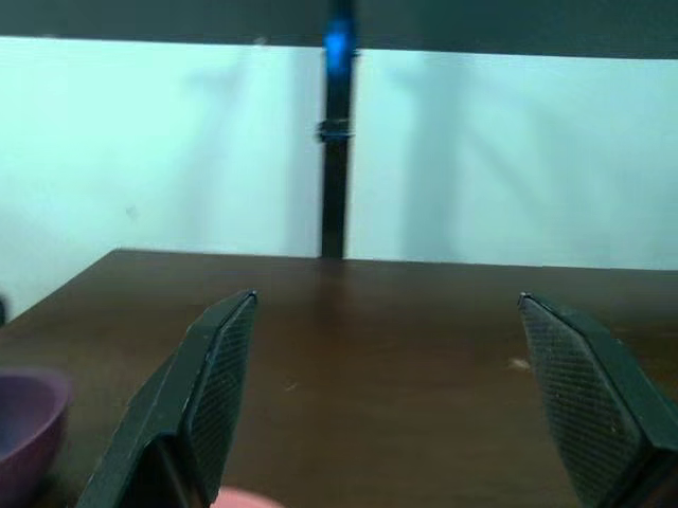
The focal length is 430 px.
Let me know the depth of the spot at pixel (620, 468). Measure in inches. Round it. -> 3 in
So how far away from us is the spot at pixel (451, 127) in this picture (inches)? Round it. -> 33 in
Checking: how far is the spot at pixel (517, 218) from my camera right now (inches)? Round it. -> 35 in
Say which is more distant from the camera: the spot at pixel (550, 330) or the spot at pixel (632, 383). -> the spot at pixel (550, 330)
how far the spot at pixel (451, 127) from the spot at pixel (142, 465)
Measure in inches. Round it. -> 33 in
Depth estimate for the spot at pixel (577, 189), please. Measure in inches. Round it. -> 34 in
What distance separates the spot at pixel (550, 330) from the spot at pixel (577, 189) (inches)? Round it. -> 35 in
